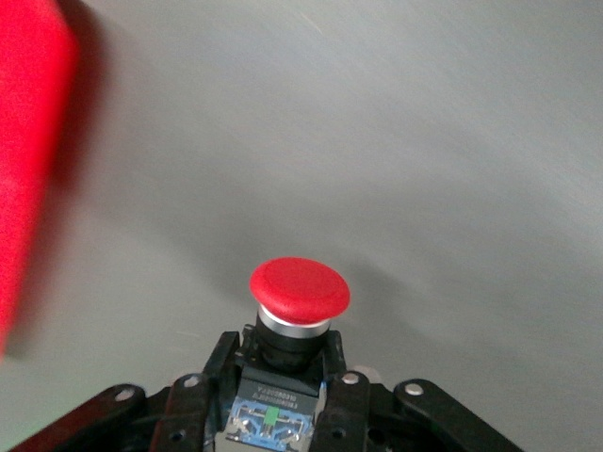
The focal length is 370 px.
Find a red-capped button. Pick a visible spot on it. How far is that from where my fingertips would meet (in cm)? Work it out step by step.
Where the fingertips would meet: at (281, 368), depth ≈ 16.4 cm
Red-capped button: at (302, 291), depth ≈ 13.4 cm
Forward = object depth - fingertip depth = 13.4 - 16.4 = -3.0 cm
Right of the fingertips ≈ 1.0 cm
Down from the fingertips ≈ -4.0 cm
Total distance = sqrt(forward^2 + right^2 + down^2) = sqrt((-3.0)^2 + 1.0^2 + (-4.0)^2) = 5.1 cm
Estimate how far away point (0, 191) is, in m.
0.232
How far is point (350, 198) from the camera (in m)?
0.200
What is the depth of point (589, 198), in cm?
16.8
